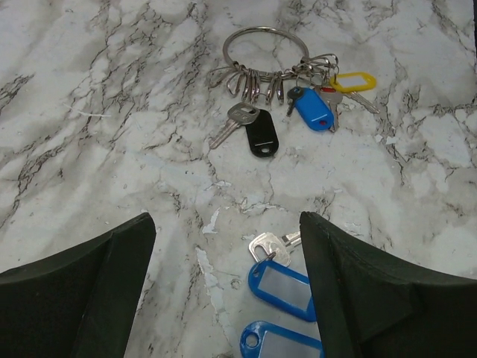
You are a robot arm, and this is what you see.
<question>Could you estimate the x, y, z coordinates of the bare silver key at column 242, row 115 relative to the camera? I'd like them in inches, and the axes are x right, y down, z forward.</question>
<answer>(0.0, -2.1, 9.2)</answer>
